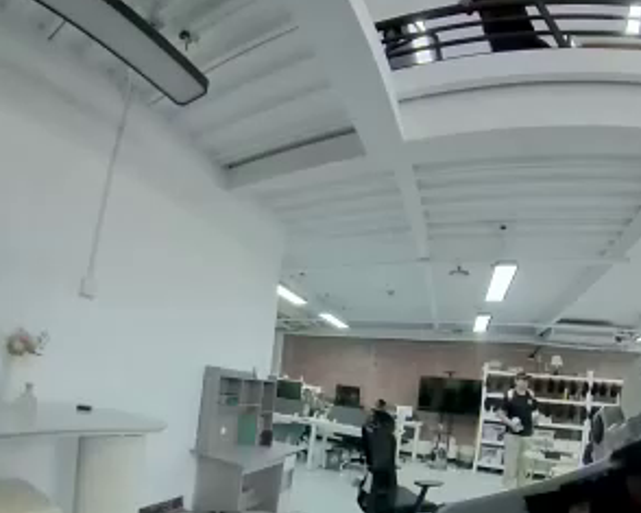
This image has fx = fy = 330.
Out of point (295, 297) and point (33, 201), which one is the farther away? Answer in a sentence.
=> My answer is point (295, 297).
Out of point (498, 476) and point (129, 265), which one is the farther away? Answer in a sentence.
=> My answer is point (498, 476).
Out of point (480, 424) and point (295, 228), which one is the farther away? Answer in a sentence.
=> My answer is point (480, 424).
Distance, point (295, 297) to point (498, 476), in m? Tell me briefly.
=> About 4.15 m apart.
